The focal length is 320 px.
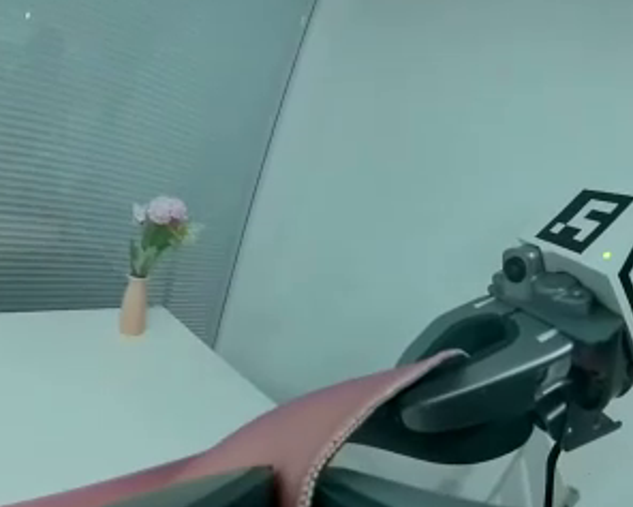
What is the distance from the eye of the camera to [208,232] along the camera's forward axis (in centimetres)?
122.1

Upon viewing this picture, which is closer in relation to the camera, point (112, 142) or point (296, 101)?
point (112, 142)

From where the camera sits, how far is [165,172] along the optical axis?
1.00 metres

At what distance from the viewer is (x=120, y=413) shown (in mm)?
386

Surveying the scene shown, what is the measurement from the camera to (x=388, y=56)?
3.998 feet

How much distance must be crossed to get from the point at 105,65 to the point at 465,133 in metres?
1.14

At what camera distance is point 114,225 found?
35.71 inches

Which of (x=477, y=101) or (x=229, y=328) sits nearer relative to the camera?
(x=477, y=101)

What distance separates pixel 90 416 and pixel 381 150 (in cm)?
118.4

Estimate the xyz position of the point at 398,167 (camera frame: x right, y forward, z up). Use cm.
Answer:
(29.8, 116.5, 31.1)

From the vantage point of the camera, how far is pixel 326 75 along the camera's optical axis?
132.8 cm

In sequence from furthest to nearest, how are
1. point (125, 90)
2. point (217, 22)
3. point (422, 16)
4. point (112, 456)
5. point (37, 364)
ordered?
point (422, 16), point (217, 22), point (125, 90), point (37, 364), point (112, 456)

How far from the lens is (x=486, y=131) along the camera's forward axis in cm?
104.5

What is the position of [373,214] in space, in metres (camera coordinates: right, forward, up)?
(0.207, 1.187, 0.142)

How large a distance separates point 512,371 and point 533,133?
1.13 metres

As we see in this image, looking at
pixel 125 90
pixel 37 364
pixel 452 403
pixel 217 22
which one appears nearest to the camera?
pixel 452 403

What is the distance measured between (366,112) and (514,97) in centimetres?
53.2

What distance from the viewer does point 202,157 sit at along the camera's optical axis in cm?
109.6

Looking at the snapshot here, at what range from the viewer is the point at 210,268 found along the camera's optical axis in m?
1.29

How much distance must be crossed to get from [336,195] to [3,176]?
1.09 meters

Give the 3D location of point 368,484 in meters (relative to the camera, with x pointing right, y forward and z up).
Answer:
(0.016, 0.075, -0.062)

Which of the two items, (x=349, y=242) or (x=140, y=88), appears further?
(x=349, y=242)

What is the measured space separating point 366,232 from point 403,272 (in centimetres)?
20.0
